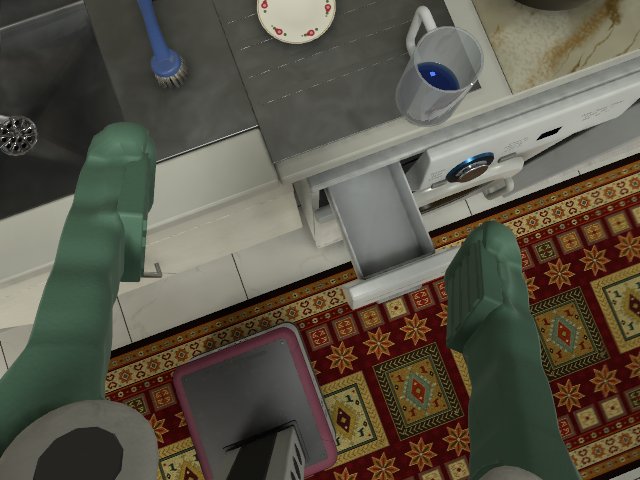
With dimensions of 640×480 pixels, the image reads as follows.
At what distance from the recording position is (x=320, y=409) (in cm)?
119.3

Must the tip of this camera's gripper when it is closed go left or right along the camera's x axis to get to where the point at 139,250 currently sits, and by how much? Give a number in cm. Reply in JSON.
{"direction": "left", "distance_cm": 4.2}

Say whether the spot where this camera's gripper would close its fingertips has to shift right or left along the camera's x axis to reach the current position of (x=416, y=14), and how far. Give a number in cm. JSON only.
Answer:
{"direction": "right", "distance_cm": 12.3}

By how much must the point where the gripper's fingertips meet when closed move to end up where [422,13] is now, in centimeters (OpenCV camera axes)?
(12.7, -26.8, 36.4)

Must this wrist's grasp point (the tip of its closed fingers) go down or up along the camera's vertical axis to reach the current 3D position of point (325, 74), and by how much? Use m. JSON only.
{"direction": "up", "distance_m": 0.233}

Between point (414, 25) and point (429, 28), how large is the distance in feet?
0.14

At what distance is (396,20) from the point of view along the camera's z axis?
0.61 m

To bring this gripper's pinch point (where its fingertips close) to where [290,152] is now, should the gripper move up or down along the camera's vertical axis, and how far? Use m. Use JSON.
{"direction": "up", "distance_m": 0.116}

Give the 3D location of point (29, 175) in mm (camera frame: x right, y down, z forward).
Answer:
(-549, -122, 773)

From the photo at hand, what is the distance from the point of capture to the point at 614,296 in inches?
57.58

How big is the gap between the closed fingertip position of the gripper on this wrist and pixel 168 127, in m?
0.53

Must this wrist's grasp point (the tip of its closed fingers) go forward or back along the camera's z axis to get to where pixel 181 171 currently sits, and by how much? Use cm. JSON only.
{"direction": "forward", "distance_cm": 44.9}

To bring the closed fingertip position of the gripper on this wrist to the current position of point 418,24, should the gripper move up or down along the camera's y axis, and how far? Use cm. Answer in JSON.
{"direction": "up", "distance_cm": 27.0}

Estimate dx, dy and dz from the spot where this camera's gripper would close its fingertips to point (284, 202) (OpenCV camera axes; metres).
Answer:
(-0.076, -0.072, 0.758)

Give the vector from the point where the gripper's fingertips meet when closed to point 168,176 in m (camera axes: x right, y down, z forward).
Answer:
(-0.215, -0.081, 0.448)

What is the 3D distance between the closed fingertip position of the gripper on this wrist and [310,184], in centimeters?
50.6

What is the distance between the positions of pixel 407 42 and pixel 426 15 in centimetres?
7.4

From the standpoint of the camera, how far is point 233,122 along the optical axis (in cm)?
59.2

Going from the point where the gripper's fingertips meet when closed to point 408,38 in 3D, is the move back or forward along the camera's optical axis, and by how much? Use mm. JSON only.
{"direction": "forward", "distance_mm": 427}
